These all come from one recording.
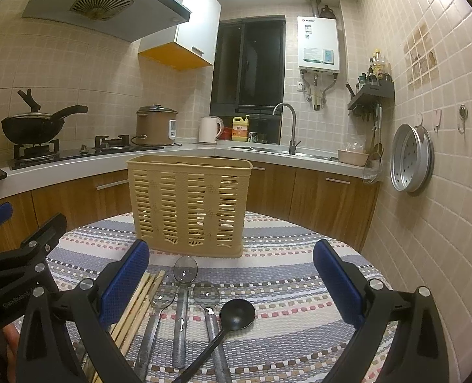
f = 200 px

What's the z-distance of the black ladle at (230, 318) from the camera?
7.2 in.
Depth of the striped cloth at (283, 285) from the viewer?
10.0 in.
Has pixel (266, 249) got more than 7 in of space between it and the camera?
Yes.
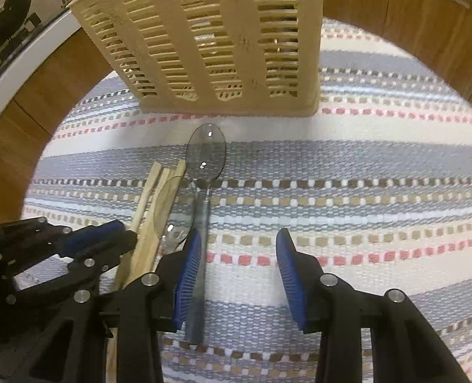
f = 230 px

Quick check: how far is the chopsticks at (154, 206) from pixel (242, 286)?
3.7 in.
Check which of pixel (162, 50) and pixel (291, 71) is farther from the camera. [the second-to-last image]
Pixel (291, 71).
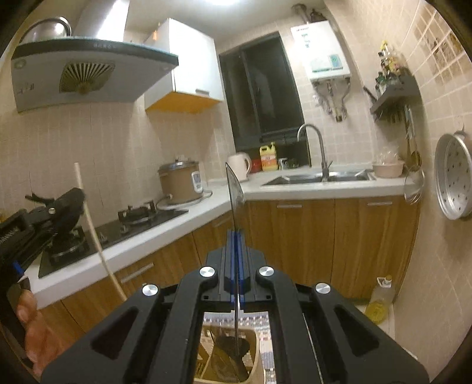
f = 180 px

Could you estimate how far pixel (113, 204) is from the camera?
36.7 in.
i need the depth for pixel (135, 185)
41.9 in.
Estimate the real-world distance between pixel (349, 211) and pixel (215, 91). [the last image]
48.9 in.
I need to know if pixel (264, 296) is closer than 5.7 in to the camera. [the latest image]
Yes.
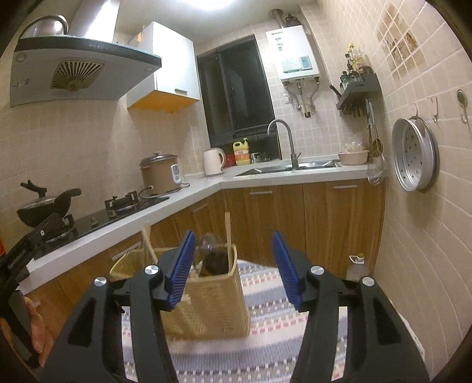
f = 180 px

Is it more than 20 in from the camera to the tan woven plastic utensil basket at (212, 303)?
No.
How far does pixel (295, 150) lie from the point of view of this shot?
58.5 in.
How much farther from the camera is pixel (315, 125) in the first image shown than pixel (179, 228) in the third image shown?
33.5 in.
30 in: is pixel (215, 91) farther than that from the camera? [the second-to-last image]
Yes.
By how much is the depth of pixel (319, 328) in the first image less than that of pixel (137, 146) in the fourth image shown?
40.8 in.
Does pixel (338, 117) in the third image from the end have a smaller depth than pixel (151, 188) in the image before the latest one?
Yes.
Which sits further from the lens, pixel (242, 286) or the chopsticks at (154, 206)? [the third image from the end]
The chopsticks at (154, 206).
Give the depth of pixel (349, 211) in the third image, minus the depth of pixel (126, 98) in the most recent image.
-11.6 in.
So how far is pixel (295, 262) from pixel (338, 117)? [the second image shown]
5.6 in.
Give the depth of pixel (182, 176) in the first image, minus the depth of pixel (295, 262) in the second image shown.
6.7 in.
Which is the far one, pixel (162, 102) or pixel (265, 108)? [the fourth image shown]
Pixel (265, 108).
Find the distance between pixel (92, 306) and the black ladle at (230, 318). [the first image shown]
6.6 in.
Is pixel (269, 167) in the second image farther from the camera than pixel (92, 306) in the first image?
Yes.
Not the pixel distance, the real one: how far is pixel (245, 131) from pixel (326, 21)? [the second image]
8.5 in.
